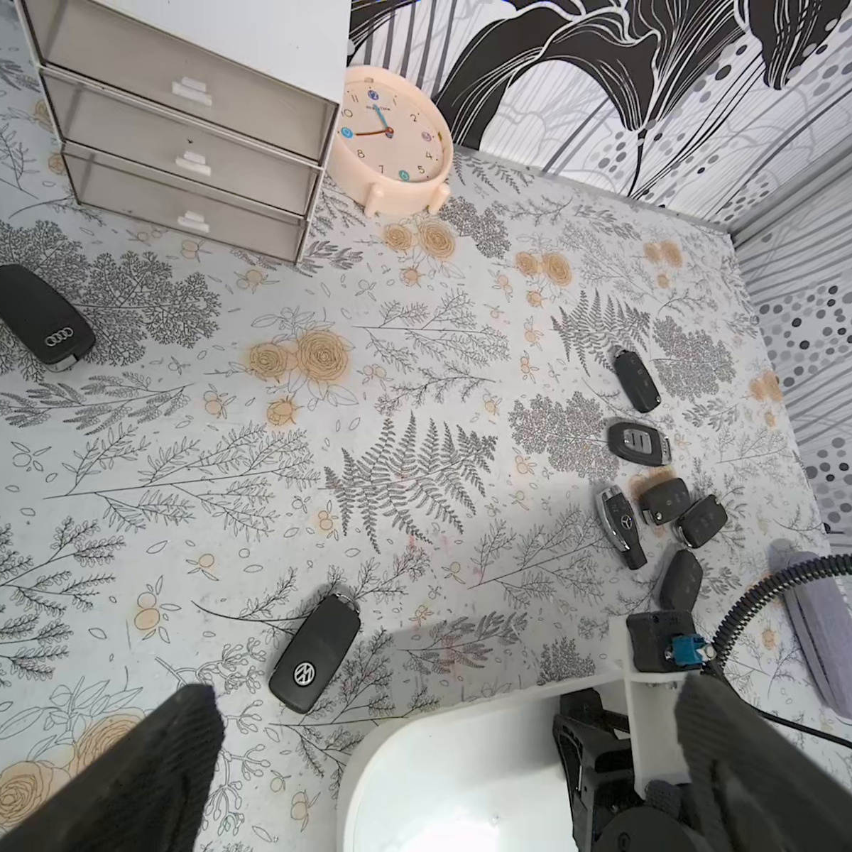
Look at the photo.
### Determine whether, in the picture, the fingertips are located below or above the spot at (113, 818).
above

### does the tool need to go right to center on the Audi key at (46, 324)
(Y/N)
N

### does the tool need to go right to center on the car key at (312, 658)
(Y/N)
N

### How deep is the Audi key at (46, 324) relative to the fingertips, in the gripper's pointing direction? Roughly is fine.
22 cm

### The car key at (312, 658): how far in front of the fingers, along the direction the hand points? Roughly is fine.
15 cm

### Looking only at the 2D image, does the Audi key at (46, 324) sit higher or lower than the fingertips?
higher

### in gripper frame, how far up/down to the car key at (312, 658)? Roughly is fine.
17 cm down

